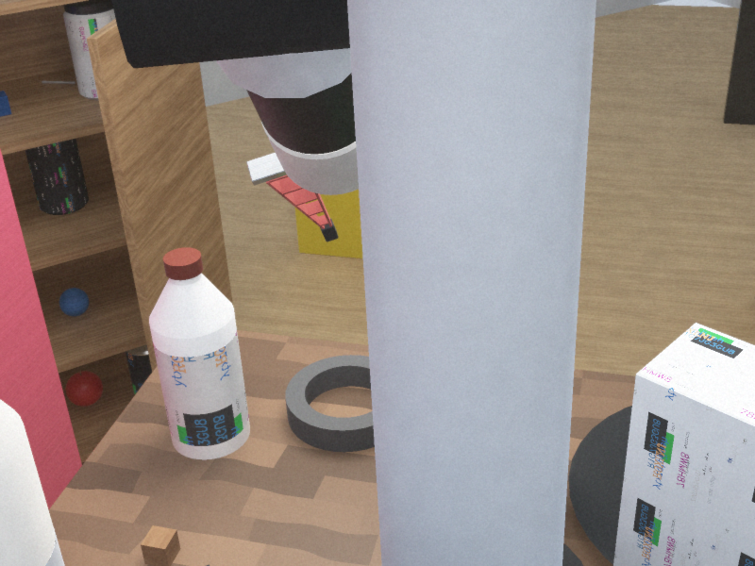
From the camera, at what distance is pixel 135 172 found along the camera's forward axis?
1309mm

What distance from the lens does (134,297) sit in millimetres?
1791

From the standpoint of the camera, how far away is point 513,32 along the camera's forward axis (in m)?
0.292

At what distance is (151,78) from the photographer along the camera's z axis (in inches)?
52.64

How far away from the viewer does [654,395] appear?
470 mm

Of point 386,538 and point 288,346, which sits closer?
point 386,538

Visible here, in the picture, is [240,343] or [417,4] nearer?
[417,4]

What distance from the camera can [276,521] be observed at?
0.780m

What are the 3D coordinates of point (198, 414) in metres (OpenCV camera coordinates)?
(-0.149, 0.110, 0.821)

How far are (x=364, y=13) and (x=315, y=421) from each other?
1.899ft

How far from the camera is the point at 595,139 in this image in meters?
3.330

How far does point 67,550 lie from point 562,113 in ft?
1.965

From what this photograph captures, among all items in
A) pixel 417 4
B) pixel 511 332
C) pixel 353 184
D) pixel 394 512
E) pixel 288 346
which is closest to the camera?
pixel 417 4

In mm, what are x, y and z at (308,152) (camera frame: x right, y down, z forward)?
(-36, -68, 513)

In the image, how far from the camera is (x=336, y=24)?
384 mm

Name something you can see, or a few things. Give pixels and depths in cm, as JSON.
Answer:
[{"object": "bottle", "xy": [198, 361], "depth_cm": 79.4}, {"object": "block", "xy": [160, 546], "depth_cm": 73.4}]

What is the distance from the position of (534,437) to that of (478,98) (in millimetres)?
138

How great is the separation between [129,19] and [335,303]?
2150mm
